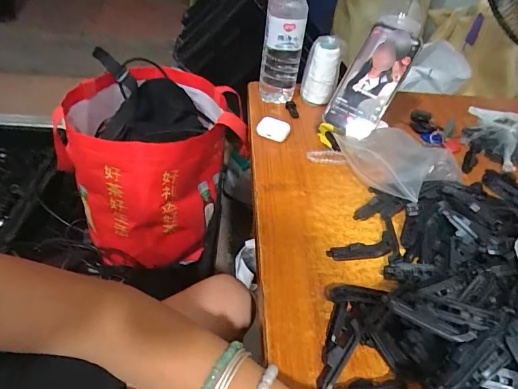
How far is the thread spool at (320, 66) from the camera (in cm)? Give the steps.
Edges: (328, 35), (315, 104)
Actual size ≈ 12.2 cm
Size in the image = √((328 - 315)² + (104 - 35)²) = 70 px
Focal length ≈ 380 px
Distance from the camera = focal length × actual size / size in the image = 380 × 12.2 / 70 = 66.2 cm
